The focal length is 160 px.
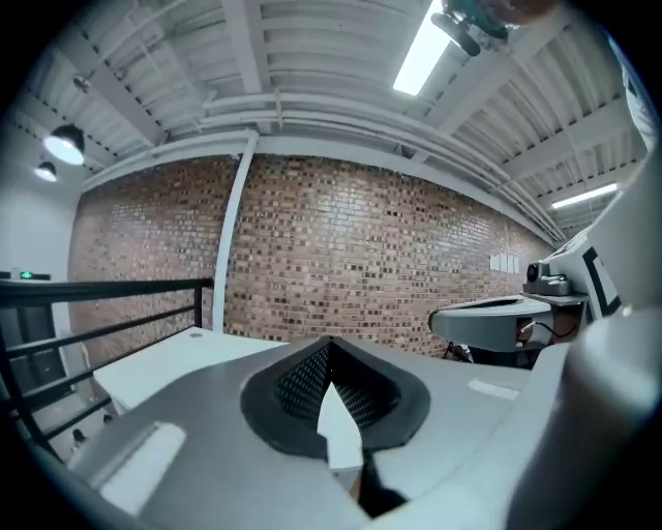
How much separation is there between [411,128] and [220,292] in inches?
97.19

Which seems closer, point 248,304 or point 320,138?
point 248,304

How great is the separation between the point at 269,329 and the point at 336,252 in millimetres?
960

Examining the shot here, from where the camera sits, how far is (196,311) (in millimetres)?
1063

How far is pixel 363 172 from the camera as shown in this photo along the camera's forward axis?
1.563m

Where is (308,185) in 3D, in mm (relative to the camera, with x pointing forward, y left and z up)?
(1478, 229, 764)

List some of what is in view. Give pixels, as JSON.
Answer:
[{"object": "strip light", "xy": [422, 52]}]

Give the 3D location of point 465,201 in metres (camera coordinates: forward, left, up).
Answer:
(1.739, -1.910, 0.857)

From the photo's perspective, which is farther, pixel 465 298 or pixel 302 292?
pixel 465 298

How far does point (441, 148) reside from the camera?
1.296 meters

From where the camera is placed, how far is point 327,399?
0.386m

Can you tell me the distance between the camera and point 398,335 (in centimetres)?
145.9

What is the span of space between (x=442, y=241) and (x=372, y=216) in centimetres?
91.6

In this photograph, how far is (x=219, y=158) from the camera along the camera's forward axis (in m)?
1.377

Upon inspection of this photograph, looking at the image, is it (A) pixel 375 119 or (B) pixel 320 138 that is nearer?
(A) pixel 375 119

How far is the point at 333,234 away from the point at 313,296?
608 mm

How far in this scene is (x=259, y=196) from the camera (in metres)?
1.411

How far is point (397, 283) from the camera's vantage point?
59.19 inches
